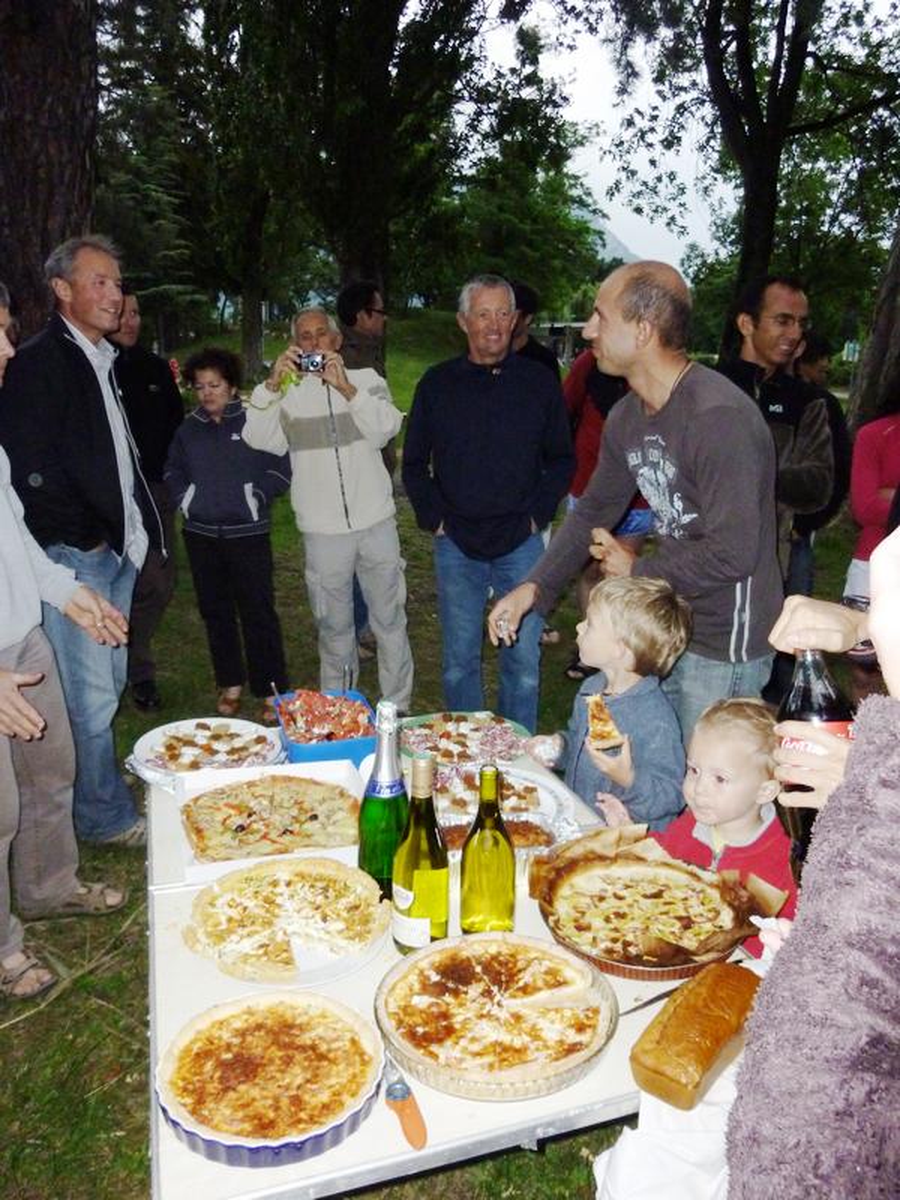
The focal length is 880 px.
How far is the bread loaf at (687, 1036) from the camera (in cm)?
156.2
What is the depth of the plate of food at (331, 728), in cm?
292.8
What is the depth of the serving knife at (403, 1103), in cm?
155.4
